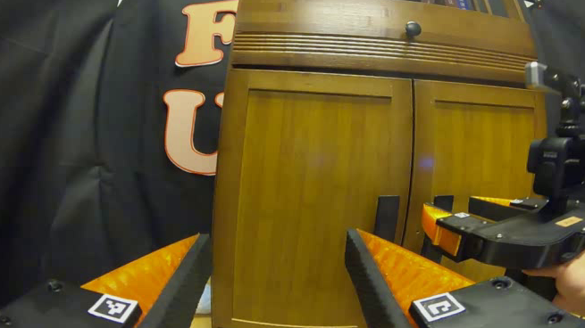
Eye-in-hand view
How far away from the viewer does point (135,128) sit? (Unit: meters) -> About 0.921 meters
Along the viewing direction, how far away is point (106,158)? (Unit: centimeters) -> About 85.3 centimeters
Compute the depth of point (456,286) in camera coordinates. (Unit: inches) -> About 3.6 inches
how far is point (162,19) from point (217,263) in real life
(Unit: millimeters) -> About 1016 millimeters
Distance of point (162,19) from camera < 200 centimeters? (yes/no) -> Yes
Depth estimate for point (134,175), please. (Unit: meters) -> About 0.927 meters
